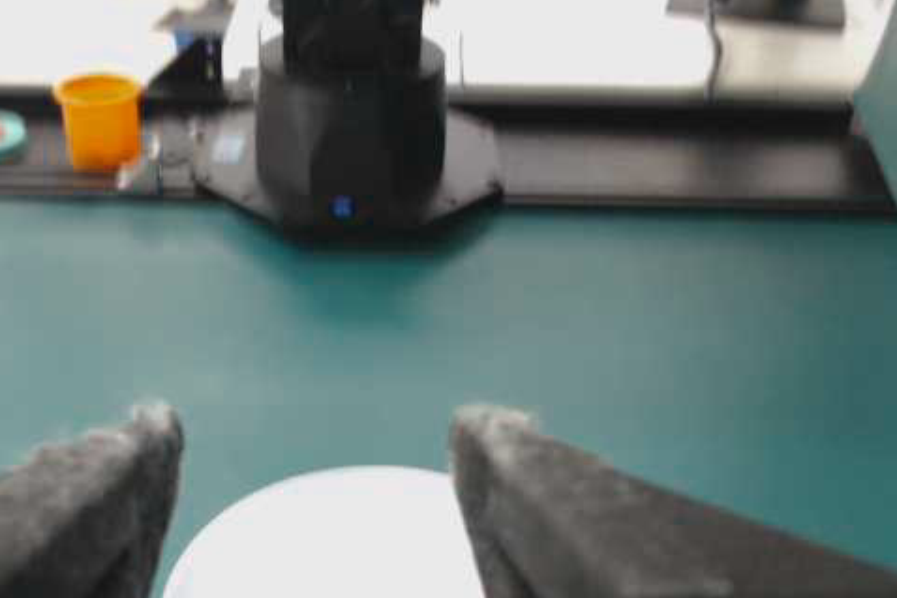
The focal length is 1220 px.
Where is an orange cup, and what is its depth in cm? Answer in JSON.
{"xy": [100, 104], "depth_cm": 81.0}
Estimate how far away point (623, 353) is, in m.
0.650
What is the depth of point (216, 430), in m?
0.595
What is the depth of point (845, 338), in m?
0.664
